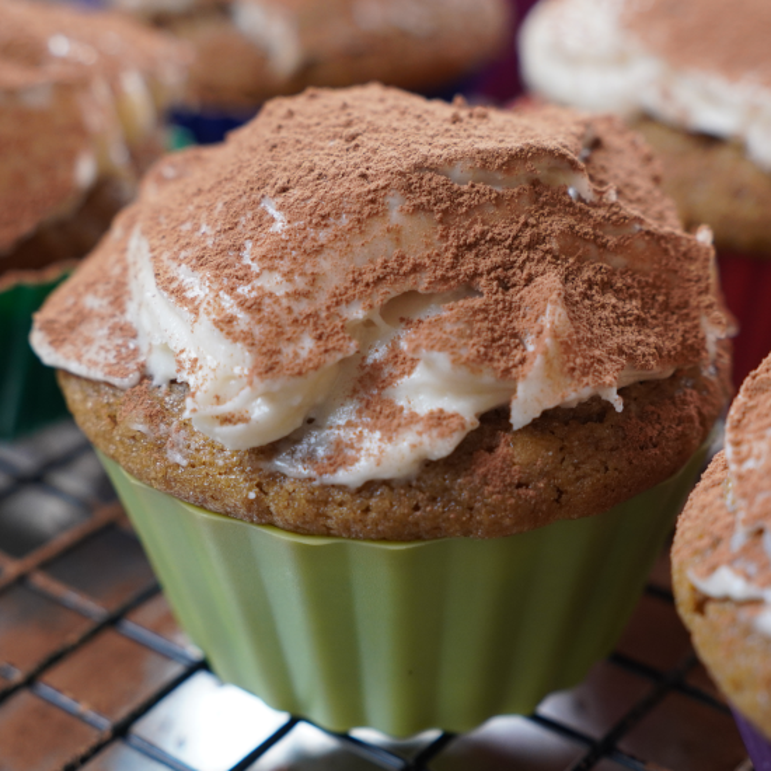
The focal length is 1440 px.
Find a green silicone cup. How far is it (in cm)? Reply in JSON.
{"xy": [401, 606], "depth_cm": 16.5}
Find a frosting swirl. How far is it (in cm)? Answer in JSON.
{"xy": [391, 276], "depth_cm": 15.8}
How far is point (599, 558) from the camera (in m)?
0.172
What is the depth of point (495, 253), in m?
0.161
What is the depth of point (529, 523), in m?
0.159
